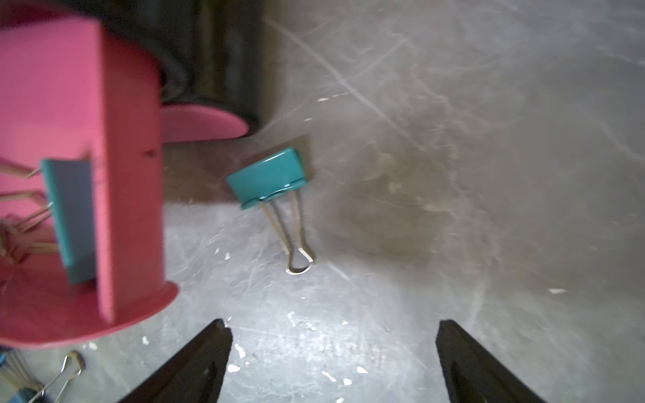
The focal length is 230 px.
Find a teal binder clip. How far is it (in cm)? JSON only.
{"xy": [274, 177], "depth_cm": 15.7}
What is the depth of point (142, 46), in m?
0.08
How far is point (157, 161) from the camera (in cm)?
9.5
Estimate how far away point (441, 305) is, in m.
0.15
